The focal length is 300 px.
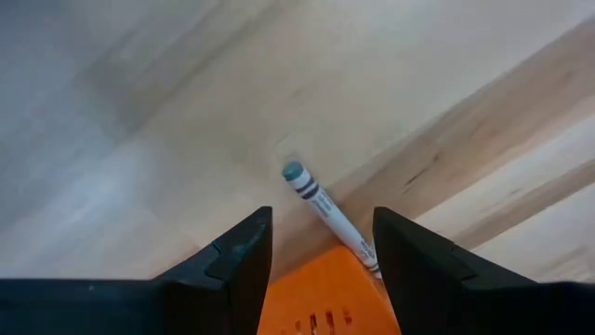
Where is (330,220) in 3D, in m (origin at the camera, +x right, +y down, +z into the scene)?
(0.014, 0.023, 0.137)

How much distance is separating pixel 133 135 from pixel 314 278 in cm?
9.6

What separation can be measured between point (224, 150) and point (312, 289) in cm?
7.2

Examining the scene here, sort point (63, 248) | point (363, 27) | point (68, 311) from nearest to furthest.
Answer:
point (68, 311) → point (363, 27) → point (63, 248)

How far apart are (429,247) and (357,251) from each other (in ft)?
0.250

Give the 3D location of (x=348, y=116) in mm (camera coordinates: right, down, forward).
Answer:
(18, -20, 115)

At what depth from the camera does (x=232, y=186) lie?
122 mm

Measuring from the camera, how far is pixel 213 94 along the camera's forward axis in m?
0.103

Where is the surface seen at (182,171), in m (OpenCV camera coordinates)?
(-0.045, 0.001, 0.116)

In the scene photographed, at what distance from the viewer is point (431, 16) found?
0.331ft

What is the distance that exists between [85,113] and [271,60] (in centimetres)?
6.5

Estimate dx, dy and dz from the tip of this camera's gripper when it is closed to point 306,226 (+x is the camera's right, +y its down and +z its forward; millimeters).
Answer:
(-7, 7, 30)

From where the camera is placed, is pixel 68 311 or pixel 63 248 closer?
pixel 68 311

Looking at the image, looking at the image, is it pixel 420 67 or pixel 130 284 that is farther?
pixel 420 67

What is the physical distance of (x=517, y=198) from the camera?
0.497ft

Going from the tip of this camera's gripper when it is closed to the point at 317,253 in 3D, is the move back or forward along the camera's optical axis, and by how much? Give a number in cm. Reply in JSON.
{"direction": "forward", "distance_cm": 4.0}

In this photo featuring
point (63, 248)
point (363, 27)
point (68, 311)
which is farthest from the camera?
point (63, 248)

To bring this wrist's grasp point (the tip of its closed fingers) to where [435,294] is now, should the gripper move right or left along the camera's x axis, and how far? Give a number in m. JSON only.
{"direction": "right", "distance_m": 0.021}

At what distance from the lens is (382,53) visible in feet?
0.343

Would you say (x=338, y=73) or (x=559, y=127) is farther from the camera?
(x=559, y=127)

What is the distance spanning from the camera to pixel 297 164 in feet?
0.399

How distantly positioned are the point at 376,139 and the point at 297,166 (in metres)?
0.034

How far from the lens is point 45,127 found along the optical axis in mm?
99

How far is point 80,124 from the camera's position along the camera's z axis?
0.331ft

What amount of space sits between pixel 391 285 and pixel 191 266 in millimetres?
59

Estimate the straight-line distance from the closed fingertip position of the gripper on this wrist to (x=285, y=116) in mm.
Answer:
42

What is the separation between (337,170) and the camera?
0.414 ft
